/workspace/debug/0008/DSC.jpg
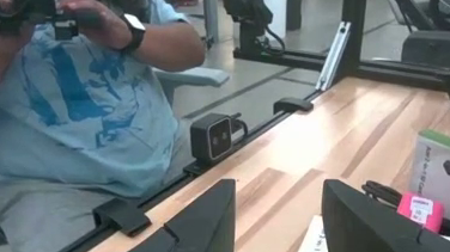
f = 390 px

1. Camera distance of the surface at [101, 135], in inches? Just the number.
24.4
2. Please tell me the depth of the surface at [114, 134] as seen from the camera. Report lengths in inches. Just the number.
24.6
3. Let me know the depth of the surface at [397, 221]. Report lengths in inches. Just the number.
3.0
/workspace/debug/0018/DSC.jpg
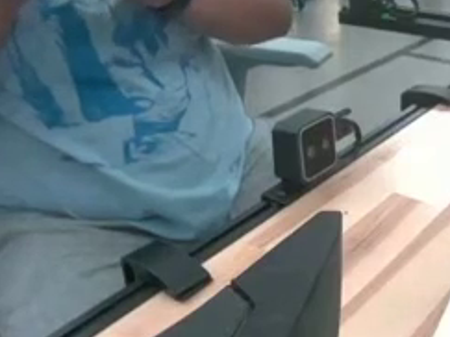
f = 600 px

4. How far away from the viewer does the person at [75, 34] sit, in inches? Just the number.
23.8
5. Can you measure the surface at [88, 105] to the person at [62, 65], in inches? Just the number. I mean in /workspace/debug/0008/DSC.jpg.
2.8
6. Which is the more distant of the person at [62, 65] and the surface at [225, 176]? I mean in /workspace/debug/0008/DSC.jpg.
person at [62, 65]
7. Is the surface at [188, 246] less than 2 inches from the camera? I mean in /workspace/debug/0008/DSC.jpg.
no
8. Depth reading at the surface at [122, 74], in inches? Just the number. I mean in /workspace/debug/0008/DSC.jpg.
25.1
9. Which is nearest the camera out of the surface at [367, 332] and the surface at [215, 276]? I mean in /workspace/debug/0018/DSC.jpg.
surface at [367, 332]
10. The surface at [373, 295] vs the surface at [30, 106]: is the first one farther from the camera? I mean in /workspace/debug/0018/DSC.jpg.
no
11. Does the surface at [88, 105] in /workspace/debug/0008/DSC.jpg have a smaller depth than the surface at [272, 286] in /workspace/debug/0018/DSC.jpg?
no
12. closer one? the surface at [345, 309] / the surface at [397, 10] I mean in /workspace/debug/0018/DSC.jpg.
surface at [345, 309]
